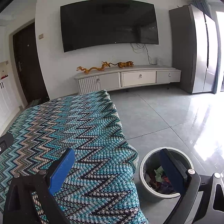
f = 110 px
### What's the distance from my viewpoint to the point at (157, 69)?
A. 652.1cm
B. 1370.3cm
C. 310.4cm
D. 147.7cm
D

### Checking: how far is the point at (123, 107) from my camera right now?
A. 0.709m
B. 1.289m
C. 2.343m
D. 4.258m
B

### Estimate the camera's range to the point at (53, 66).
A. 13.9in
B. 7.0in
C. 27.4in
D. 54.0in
D

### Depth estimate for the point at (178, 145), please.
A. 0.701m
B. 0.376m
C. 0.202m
A

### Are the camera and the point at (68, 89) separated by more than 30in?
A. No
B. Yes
B

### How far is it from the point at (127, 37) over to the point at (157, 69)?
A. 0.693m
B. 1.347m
A

